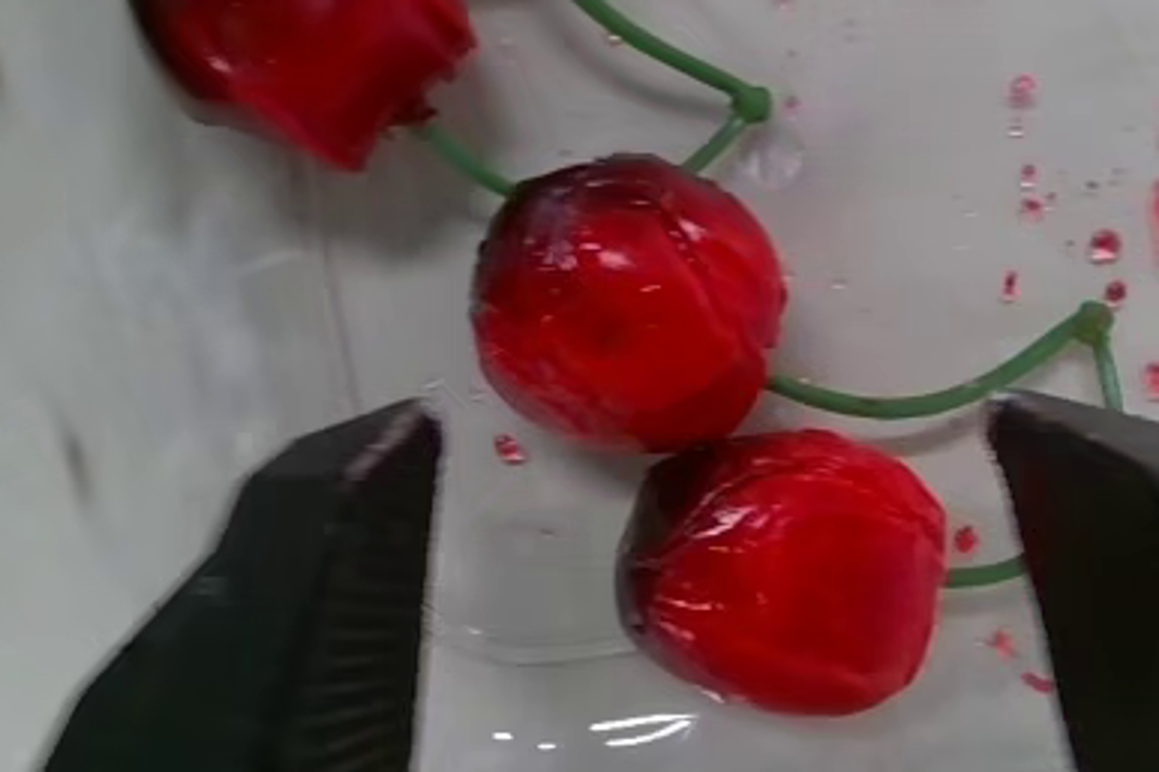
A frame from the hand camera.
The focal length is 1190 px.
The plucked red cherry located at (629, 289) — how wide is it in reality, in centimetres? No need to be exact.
3
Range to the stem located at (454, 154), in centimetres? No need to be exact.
13
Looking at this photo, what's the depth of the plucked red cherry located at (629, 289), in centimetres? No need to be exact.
11
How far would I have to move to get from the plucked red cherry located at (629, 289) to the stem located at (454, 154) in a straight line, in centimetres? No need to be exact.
3
